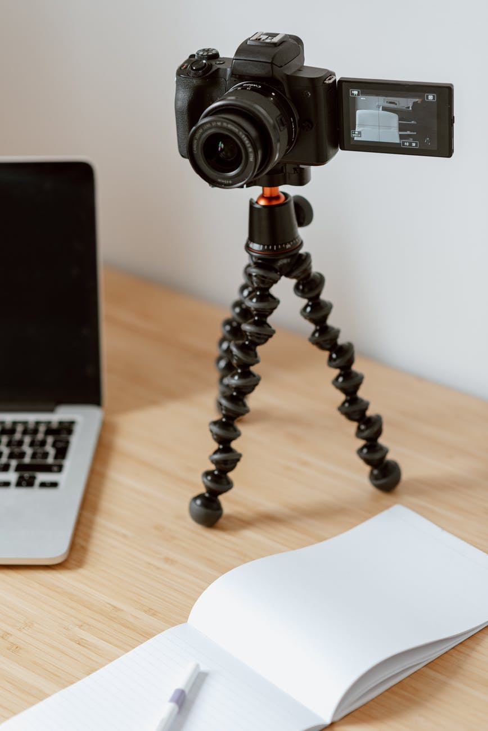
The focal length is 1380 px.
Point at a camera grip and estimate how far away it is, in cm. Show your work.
Position in the image: (193, 104)
Edge pixels: (178, 151), (204, 79)
Size in the image = sqrt((204 - 178)**2 + (151 - 79)**2) = 77 px
Physical size ~ 5.2 cm
Distance = focal length * physical size / size in the image = 1380 * 5.2 / 77 = 93.2 cm
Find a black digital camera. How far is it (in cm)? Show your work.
Position in the image: (295, 113)
Edge pixels: (177, 111), (453, 117)
Size in the image = sqrt((453 - 177)**2 + (117 - 111)**2) = 276 px
Physical size ~ 18.0 cm
Distance = focal length * physical size / size in the image = 1380 * 18.0 / 276 = 90.0 cm
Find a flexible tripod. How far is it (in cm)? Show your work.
Position in the image: (257, 332)
Edge pixels: (210, 525), (278, 189)
Size in the image = sqrt((278 - 210)**2 + (525 - 189)**2) = 343 px
Physical size ~ 24.5 cm
Distance = focal length * physical size / size in the image = 1380 * 24.5 / 343 = 98.6 cm
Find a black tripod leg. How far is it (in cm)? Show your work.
Position in the image: (236, 389)
Edge pixels: (203, 523), (266, 262)
Size in the image = sqrt((266 - 203)**2 + (523 - 262)**2) = 268 px
Physical size ~ 19.2 cm
Distance = focal length * physical size / size in the image = 1380 * 19.2 / 268 = 98.9 cm
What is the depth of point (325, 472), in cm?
106.3
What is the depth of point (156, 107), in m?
1.238
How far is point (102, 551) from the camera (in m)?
0.976
